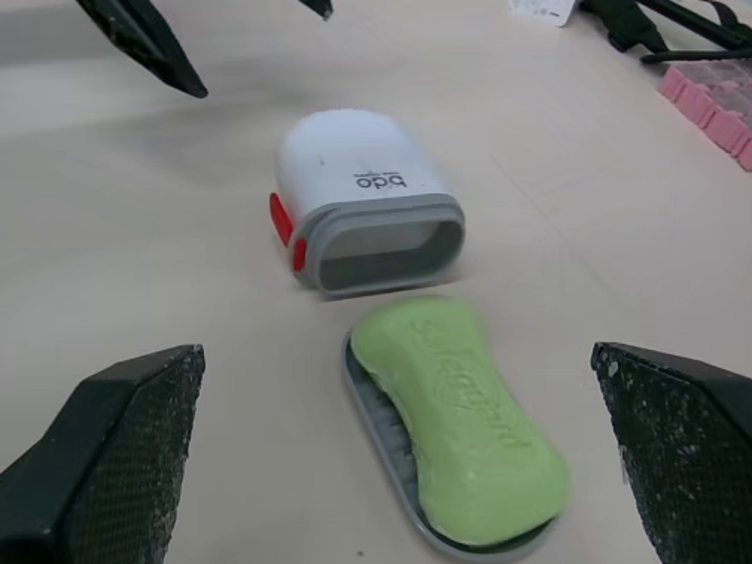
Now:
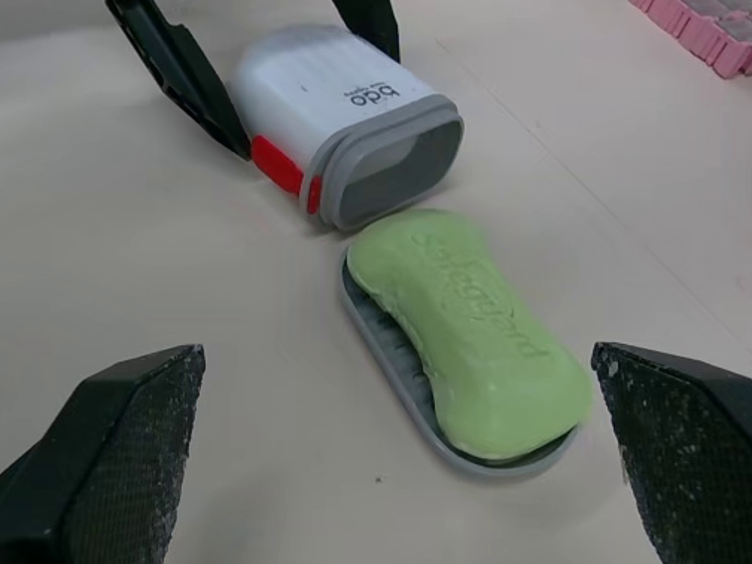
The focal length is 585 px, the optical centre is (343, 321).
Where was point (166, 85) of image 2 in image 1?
moved
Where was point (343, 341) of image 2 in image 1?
[341, 415]
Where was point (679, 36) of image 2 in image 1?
[705, 128]
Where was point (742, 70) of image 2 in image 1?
out of view
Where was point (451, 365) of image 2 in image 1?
[436, 449]
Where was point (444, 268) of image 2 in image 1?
[438, 355]
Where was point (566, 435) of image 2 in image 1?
[545, 525]
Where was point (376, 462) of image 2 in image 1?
[358, 536]
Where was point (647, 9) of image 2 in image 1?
[675, 101]
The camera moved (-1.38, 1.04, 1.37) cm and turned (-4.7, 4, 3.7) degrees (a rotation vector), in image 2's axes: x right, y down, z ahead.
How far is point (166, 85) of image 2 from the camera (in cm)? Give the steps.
Match in image 1: it moved, so can't triangulate
Depth by eye ~ 22.9 cm
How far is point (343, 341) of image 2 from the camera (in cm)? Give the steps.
Match in image 1: (341, 415)
Lens distortion: small
Without the rotation = (341, 415) rotated by (4.7, -4, -3.7) degrees = (305, 368)
Parallax in x = 305 - 343 = -38 px
Pixels from centre = 305 - 343 = -38 px
Depth = (focal length * move right - pixels from centre * move ahead) / parallax = (585 * (-1.38) - (-38) * 1.37) / (-38) = (-807.3 - (-52.06)) / (-38) = -755.24 / (-38) = 19.9 cm
